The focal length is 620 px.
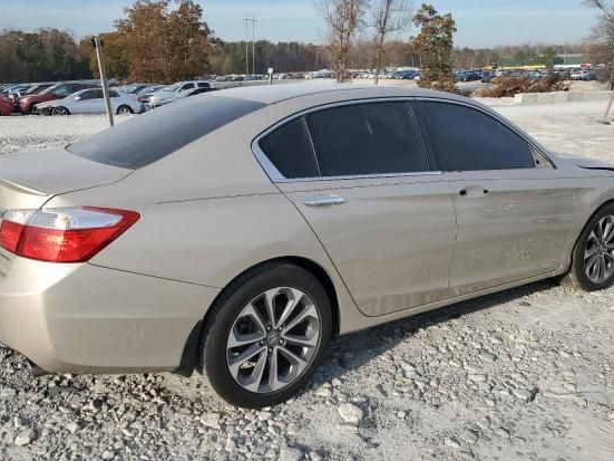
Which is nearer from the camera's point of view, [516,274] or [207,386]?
[207,386]

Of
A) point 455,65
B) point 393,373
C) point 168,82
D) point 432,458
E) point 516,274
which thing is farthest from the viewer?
point 168,82

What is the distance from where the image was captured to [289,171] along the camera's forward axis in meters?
3.22

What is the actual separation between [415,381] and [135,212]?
1843 millimetres

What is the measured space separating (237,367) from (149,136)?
1.34 m

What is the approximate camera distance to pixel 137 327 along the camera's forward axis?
2.79m

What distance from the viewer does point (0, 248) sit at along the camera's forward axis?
287cm

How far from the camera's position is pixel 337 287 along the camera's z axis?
10.9 feet

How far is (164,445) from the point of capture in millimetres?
2897

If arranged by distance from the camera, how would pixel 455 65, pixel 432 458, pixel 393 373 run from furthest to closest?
pixel 455 65, pixel 393 373, pixel 432 458

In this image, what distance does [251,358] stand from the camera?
314 centimetres

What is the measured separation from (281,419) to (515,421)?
3.91 ft

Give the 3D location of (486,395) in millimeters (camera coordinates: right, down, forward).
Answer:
(981, 901, 3390)

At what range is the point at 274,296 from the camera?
3.11m

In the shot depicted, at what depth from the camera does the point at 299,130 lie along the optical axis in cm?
334

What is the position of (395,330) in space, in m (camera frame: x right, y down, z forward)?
(0.59, 0.68, 4.18)

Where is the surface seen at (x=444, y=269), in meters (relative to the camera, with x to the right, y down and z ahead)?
(0.84, 0.24, 3.79)

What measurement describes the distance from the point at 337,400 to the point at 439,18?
35516mm

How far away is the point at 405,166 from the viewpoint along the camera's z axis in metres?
3.66

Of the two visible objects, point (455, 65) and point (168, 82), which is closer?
point (455, 65)

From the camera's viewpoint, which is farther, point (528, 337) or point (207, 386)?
point (528, 337)

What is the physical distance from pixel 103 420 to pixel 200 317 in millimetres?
766

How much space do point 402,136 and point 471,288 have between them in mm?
1106
